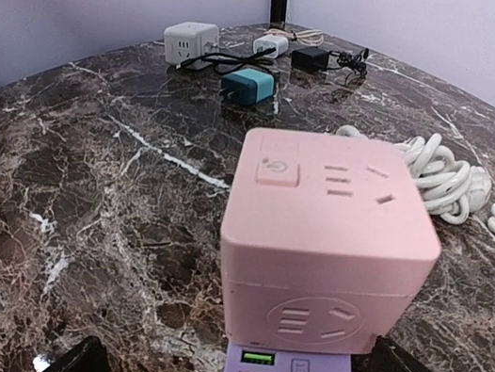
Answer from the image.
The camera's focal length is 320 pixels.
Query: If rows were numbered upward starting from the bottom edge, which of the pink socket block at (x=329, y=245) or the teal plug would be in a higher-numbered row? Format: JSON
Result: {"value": "the teal plug"}
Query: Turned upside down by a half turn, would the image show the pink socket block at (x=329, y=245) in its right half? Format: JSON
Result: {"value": "no"}
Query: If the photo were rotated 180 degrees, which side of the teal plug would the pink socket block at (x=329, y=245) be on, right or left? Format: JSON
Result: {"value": "left"}
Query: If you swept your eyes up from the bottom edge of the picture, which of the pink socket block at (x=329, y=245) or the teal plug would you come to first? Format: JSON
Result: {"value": "the pink socket block"}
